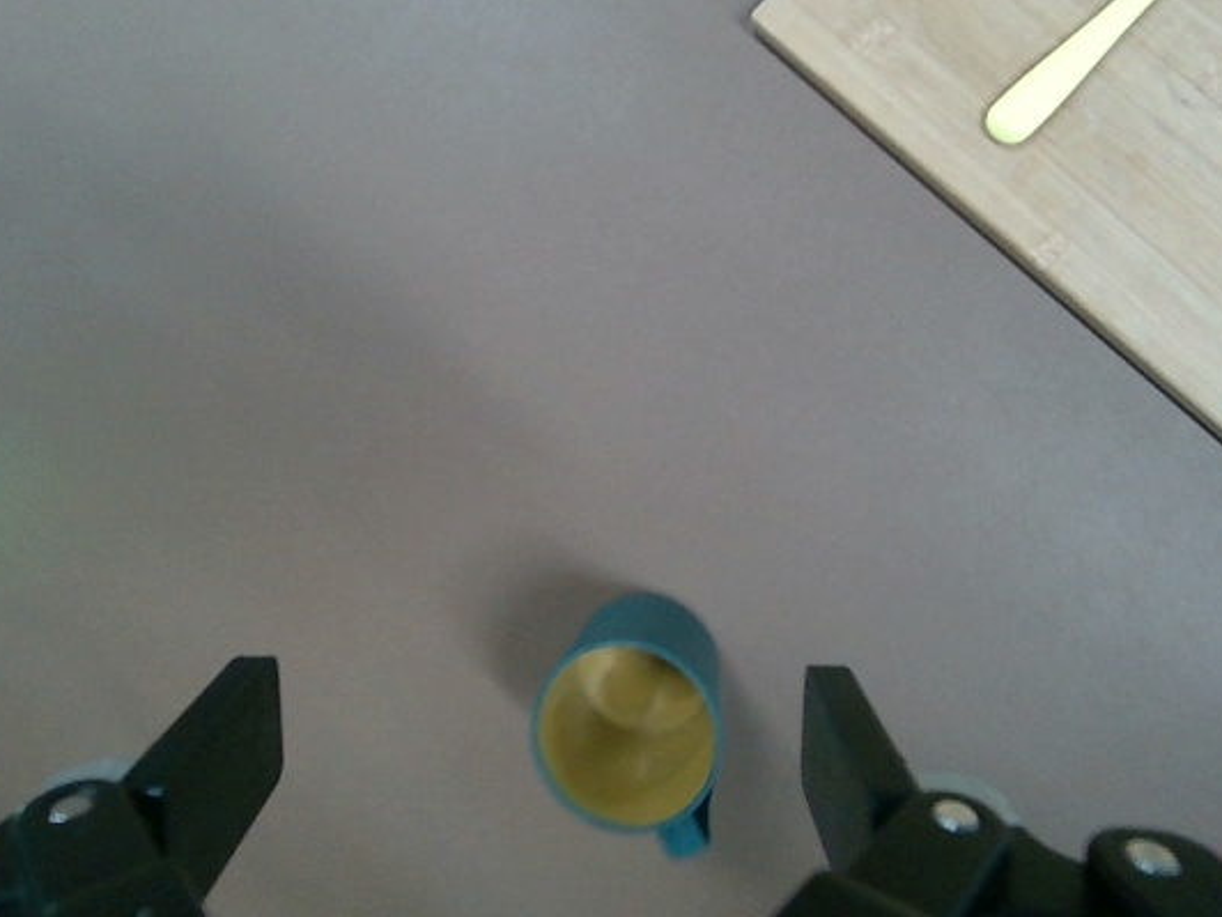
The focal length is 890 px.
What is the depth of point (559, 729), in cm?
41.4
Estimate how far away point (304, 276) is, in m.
0.500
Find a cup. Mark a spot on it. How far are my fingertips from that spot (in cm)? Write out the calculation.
Where the fingertips would meet: at (543, 712), depth: about 16.4 cm
Cup: at (632, 741), depth: about 45.4 cm
Forward = object depth - fingertip depth = 45.4 - 16.4 = 29.0 cm
Right of the fingertips: about 2.7 cm
Down from the fingertips: about 12.5 cm
Straight-line distance = sqrt(forward^2 + right^2 + down^2) = sqrt(29.0^2 + 2.7^2 + 12.5^2) = 31.7 cm
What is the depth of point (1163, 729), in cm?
43.5
